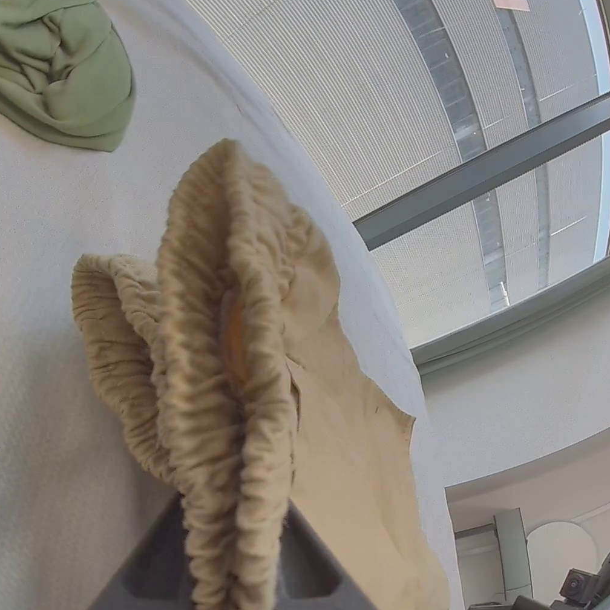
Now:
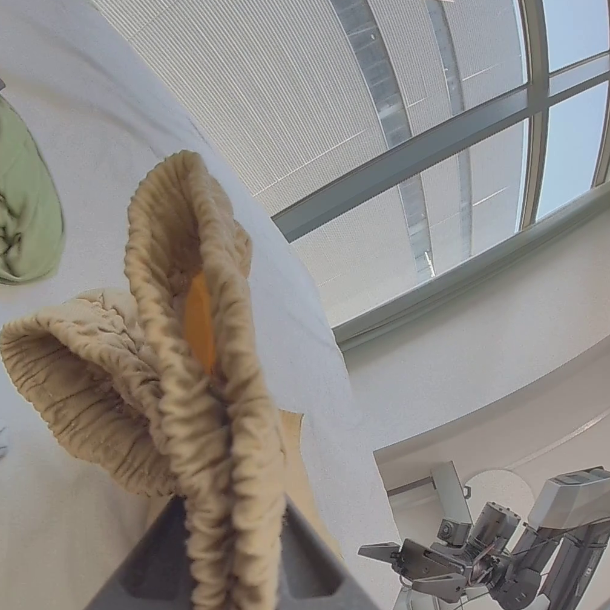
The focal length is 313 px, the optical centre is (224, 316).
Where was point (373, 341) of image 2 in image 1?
[446, 368]
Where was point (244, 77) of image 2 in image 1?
[321, 76]
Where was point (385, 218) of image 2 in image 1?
[459, 240]
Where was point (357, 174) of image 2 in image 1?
[436, 185]
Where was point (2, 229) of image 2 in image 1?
[47, 62]
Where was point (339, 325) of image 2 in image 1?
[414, 347]
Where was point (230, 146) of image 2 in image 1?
[304, 149]
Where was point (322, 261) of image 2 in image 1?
[395, 279]
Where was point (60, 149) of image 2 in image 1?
[135, 60]
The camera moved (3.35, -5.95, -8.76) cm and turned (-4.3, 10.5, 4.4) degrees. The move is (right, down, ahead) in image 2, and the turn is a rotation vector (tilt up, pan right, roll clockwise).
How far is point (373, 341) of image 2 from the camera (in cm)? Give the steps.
In image 1: (446, 368)
Lens distortion: too large to triangulate
Depth ≈ 206.5 cm
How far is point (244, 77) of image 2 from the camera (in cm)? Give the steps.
In image 1: (321, 76)
Lens distortion: too large to triangulate
Depth ≈ 99.2 cm
